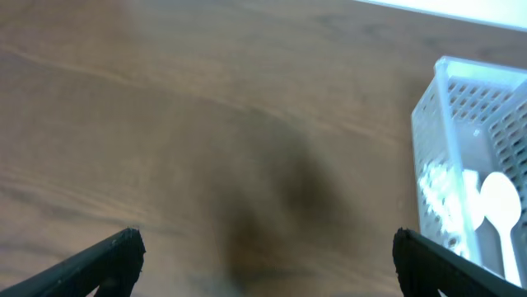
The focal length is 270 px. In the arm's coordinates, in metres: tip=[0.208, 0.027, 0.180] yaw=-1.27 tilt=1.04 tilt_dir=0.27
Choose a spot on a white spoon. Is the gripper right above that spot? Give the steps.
White spoon: at (500, 197)
Where the gripper would land: (252, 293)
Gap right in the image ≈ 0.274 m
Gap up in the image ≈ 0.095 m
Image right, in the arm's axes = (cos(yaw), sin(yaw)) = (cos(-1.27), sin(-1.27)) = (0.296, -0.955)
Image up, in the arm's axes = (-sin(yaw), cos(yaw)) = (0.955, 0.296)
Move = gap right · image right + gap up · image up = 0.274 · (0.296, -0.955) + 0.095 · (0.955, 0.296) = (0.172, -0.234) m
Goal = tip + move = (0.208, 0.027) + (0.172, -0.234) = (0.380, -0.207) m
Length of the move = √(0.172² + (-0.234)²) = 0.290 m
Lined up (within 0.02 m)? 0.290 ≥ 0.02, so no
